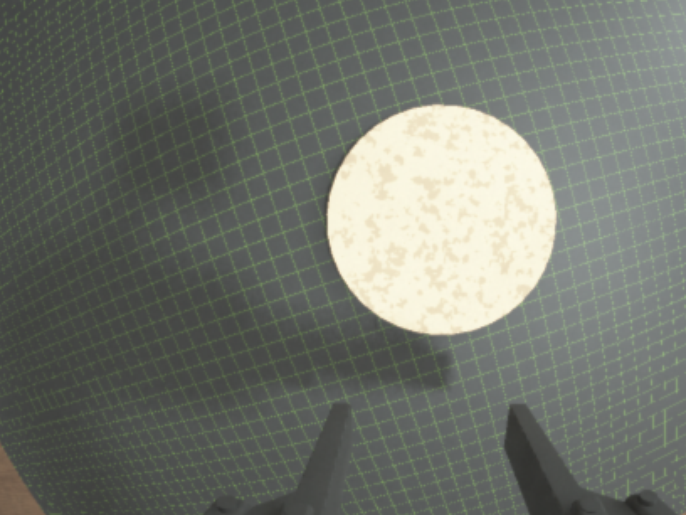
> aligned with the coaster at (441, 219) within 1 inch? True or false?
False
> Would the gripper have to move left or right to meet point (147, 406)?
Left
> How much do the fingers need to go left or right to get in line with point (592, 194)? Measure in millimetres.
Right 68 millimetres
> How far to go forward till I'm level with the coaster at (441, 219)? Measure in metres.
0.035 metres
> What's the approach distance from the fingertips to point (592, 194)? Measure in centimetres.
4.1 centimetres
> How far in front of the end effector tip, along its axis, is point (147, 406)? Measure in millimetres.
37 millimetres
